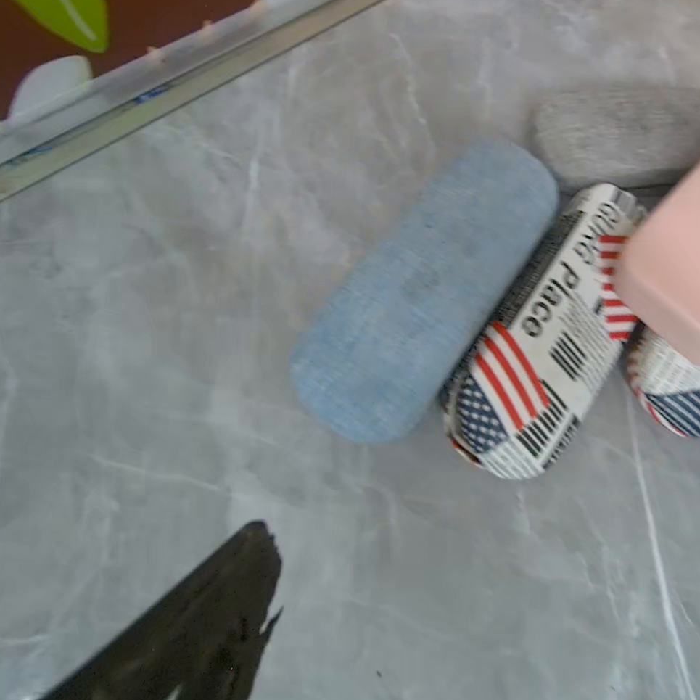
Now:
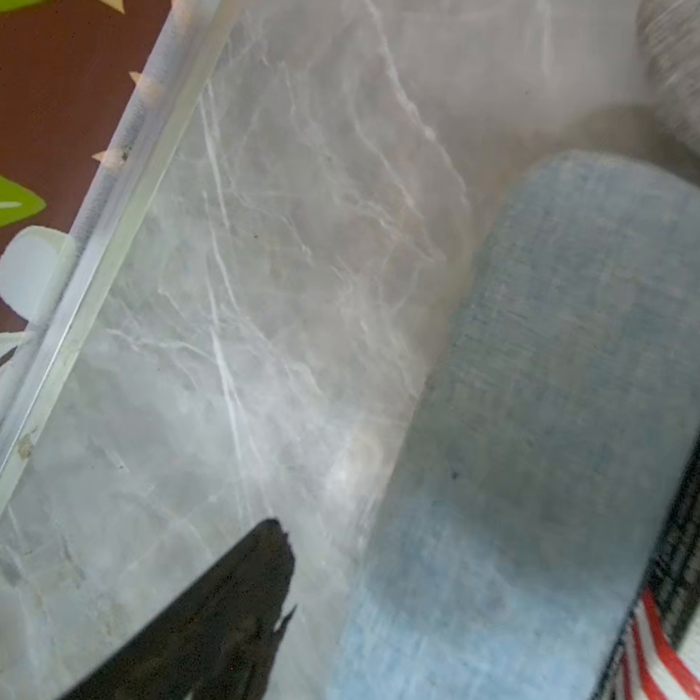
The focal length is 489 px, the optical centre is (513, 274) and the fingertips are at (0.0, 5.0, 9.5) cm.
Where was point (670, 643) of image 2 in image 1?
[505, 326]
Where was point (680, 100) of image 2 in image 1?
[543, 142]
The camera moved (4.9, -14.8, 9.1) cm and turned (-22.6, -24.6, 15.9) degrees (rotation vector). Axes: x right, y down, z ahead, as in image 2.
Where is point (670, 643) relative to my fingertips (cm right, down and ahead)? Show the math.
In image 1: (505, 326)
Lens distortion: small
Corrected for the turn = (505, 326) rotated by (22.6, 24.6, -15.9) degrees = (719, 91)
Parallax in y = 91 - 643 = -552 px
Pixels from centre = 91 - 274 = -183 px
Depth = (focal length · move down - pixels from centre · move ahead) / parallax = (489 · (-14.8) - (-183) · 9.1) / (-552) = (-7237.2 - (-1665.3)) / (-552) = -5571.9 / (-552) = 10.1 cm
Right of the camera ≈ 3.3 cm
Down from the camera ≈ 7.1 cm
From the fingertips = (right, down, depth) - fingertips = (3.3, 7.1, 10.1) - (0.0, 5.0, 9.5) = (3.3, 2.1, 0.6) cm
If I closed now, would that point be between the fingertips? no
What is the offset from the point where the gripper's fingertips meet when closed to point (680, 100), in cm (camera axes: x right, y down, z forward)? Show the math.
In image 1: (543, 142)
Lens distortion: small
Corrected for the turn = (543, 142) rotated by (22.6, 24.6, -15.9) degrees = (722, -182)
Parallax in y = -182 - 100 = -282 px
Pixels from centre = -182 - 274 = -456 px
Depth = (focal length · move down - pixels from centre · move ahead) / parallax = (489 · (-14.8) - (-456) · 9.1) / (-282) = (-7237.2 - (-4149.6)) / (-282) = -3087.6 / (-282) = 10.9 cm
Right of the camera ≈ 3.8 cm
Down from the camera ≈ -3.7 cm
From the fingertips = (right, down, depth) - fingertips = (3.8, -3.7, 10.9) - (0.0, 5.0, 9.5) = (3.8, -8.7, 1.4) cm
If I closed now, would that point be between the fingertips? no
